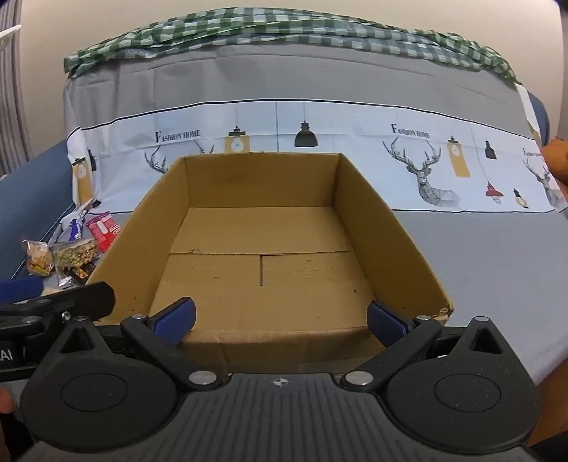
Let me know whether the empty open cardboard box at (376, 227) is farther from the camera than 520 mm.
no
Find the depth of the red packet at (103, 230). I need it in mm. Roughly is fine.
439 mm
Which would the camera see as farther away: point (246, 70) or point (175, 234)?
point (246, 70)
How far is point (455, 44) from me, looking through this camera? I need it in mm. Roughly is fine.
570 mm
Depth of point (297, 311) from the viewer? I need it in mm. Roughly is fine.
292 mm
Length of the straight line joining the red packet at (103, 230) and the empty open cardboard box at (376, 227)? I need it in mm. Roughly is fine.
486 mm
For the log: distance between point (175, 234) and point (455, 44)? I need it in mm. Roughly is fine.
1023 mm
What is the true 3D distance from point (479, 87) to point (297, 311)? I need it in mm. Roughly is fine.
959 mm
